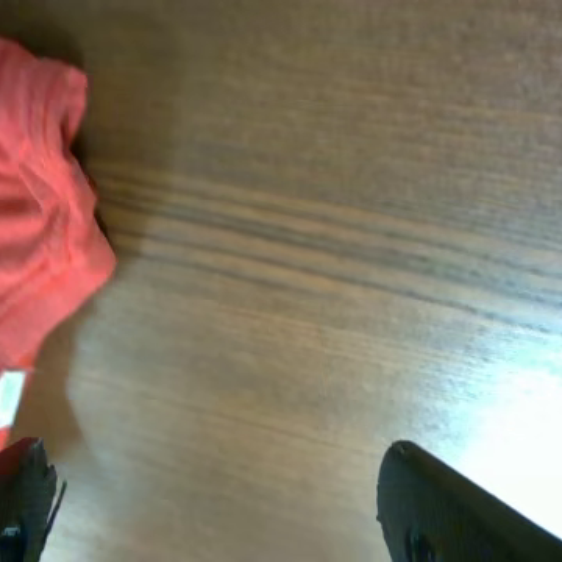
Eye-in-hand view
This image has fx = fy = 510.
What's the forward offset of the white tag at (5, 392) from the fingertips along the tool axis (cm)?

Looks like 11.2 cm.

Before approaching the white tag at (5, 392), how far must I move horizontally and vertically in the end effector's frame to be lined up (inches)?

It's 3.7 in left and 2.7 in down.

